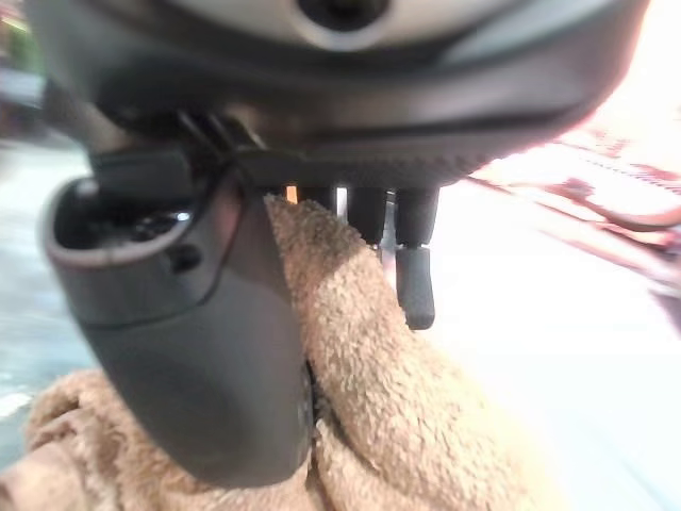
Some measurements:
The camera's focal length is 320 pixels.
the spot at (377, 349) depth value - 7.8 cm
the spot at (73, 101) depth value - 4.9 cm
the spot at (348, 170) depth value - 6.6 cm
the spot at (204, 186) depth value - 5.5 cm
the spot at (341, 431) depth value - 8.4 cm
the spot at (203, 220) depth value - 5.2 cm
